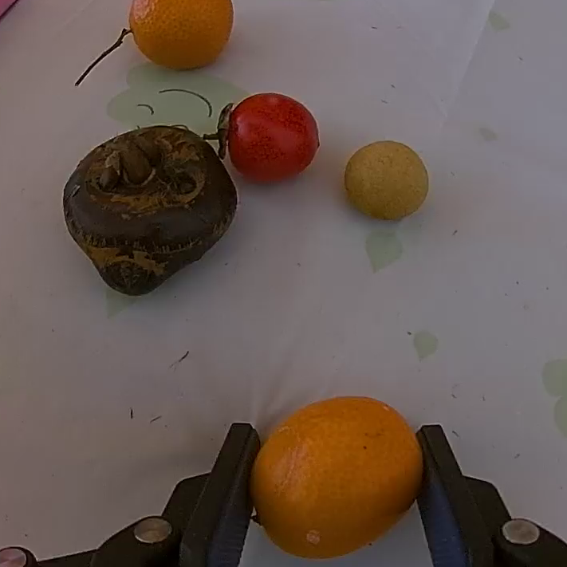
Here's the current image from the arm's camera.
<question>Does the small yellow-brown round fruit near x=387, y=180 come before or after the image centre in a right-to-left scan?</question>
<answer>before</answer>
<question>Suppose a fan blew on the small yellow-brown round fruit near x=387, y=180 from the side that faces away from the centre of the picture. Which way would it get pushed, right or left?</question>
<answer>left</answer>
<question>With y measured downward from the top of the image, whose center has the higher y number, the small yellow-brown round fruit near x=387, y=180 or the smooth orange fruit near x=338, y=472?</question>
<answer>the smooth orange fruit</answer>
